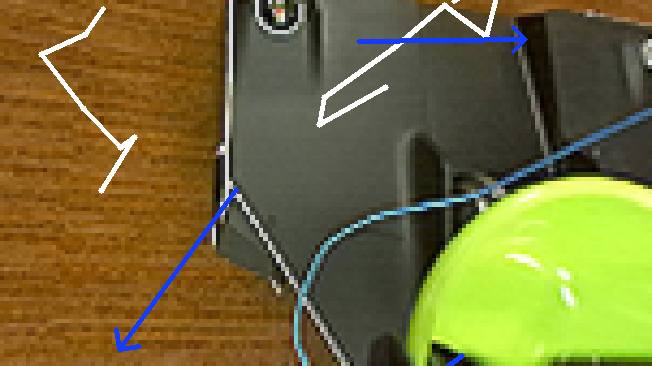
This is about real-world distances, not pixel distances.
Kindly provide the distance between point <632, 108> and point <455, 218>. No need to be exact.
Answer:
36 centimeters.
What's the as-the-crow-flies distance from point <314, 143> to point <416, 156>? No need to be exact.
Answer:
11 centimeters.
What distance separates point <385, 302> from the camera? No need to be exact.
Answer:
41 centimeters.
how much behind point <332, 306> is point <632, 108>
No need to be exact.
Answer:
15 centimeters.
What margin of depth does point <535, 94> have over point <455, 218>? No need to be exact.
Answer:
16 centimeters.
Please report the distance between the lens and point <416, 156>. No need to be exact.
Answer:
44 centimeters.
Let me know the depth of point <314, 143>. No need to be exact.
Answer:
43 centimeters.
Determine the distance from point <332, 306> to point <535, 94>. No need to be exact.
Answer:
41 centimeters.
